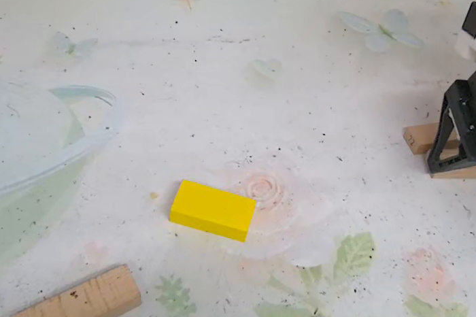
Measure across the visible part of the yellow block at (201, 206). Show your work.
Physical size ≈ 6.0 cm
Edge pixels: (174, 199), (250, 221)
Size in pixels = √((250 - 174)² + (221 - 199)²) = 79 px
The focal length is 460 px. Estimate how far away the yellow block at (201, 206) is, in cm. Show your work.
Depth = focal length × physical size / size in pixels = 460 × 6.0 / 79 = 34.9 cm
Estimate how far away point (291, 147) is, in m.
0.432
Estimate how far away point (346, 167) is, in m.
0.431
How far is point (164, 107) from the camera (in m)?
0.428
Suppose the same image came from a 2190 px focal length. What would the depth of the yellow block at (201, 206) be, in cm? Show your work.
Depth = focal length × physical size / size in pixels = 2190 × 6.0 / 79 = 166.3 cm
